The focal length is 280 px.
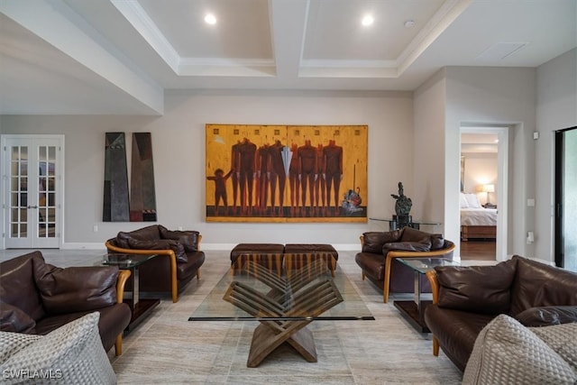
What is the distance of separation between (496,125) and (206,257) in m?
5.82

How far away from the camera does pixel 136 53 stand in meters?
4.25

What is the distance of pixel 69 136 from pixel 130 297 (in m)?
4.43

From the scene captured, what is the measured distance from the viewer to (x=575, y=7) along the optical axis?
10.7ft

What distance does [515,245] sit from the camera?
4.90 metres

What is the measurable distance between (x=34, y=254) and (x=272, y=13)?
11.0ft

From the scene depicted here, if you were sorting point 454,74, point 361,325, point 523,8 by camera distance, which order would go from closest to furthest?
point 361,325
point 523,8
point 454,74

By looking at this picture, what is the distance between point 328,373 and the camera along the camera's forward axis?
6.44 feet

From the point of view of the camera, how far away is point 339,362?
2.10 meters

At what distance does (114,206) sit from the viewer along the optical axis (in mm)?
5820

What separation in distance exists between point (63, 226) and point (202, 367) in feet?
18.6

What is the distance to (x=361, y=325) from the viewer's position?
2.70 metres

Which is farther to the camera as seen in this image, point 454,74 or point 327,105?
point 327,105

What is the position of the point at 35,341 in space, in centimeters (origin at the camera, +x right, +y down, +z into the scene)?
(-100, 59, 109)

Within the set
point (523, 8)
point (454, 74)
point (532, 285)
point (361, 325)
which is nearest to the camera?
point (532, 285)

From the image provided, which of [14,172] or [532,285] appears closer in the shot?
[532,285]

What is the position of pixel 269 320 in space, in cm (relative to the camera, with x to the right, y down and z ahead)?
(-13, 87, 187)

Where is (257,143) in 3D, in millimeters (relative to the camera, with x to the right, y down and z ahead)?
(-654, -1024, 5789)

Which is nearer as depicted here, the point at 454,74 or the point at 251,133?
the point at 454,74

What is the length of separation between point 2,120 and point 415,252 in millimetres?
8435

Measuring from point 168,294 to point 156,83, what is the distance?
4149 mm

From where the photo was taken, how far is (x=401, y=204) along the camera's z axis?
511 centimetres

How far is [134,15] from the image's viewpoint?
3555 millimetres
